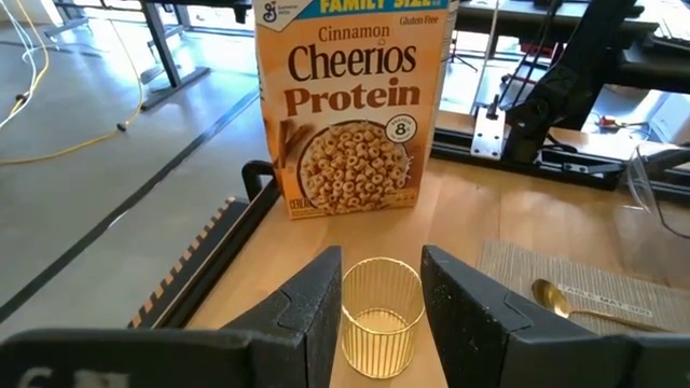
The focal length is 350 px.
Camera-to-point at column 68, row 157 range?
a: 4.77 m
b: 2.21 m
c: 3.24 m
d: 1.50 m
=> b
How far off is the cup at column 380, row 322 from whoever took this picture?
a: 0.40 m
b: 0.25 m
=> a
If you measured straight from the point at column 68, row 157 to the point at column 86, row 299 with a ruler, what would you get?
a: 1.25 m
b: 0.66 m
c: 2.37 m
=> a
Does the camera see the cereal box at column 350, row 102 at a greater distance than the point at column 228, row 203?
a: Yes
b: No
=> b
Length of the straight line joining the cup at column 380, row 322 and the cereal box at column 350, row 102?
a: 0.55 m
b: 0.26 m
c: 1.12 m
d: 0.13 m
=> b
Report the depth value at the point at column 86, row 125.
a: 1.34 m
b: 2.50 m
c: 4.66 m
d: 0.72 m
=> b
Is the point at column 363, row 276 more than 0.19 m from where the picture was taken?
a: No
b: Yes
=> b
